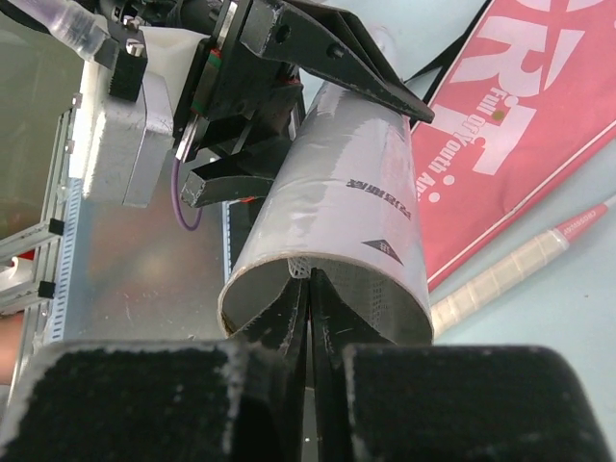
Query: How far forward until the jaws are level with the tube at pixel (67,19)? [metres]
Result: 0.034 metres forward.
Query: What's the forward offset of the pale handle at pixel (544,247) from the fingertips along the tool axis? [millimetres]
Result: The pale handle at pixel (544,247): 119 millimetres.
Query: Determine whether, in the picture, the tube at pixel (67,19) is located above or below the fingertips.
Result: The tube at pixel (67,19) appears above the fingertips in the picture.
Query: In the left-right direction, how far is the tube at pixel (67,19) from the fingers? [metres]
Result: Roughly 0.069 metres left.
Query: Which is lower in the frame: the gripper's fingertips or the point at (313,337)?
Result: In the frame, the point at (313,337) appears lower than the gripper's fingertips.
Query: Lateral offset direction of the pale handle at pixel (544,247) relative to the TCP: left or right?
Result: Going by the photo, right.
